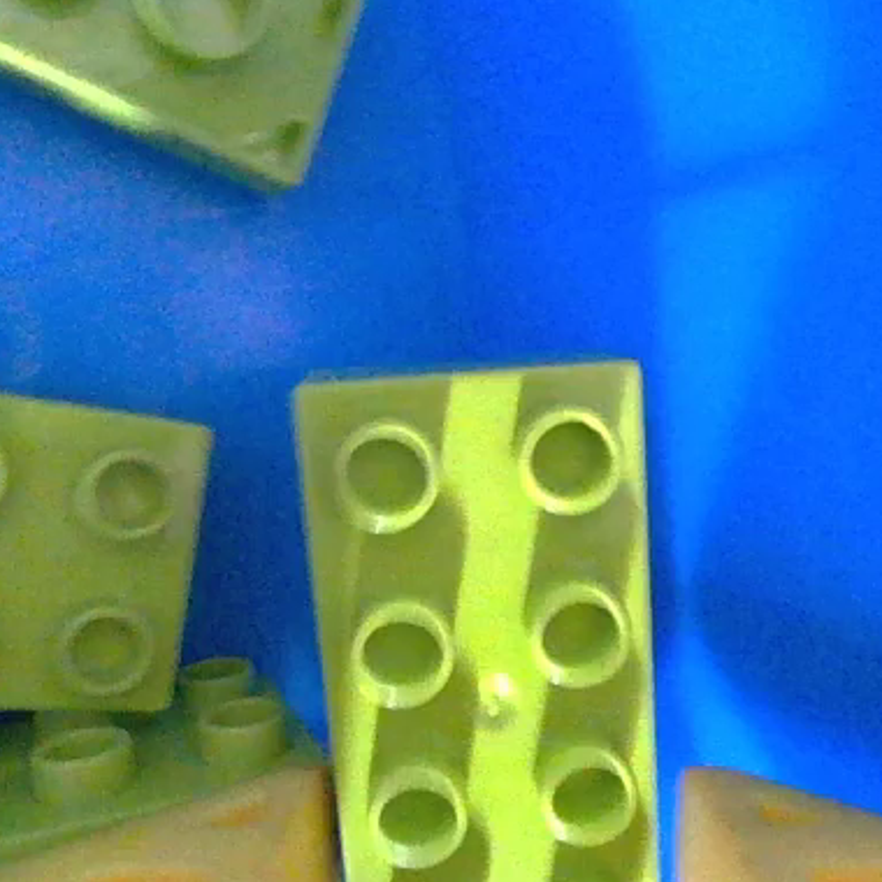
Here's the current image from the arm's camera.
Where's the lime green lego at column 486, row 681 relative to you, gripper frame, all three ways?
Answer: 2 millimeters to the left / 19 millimeters up / 2 millimeters back
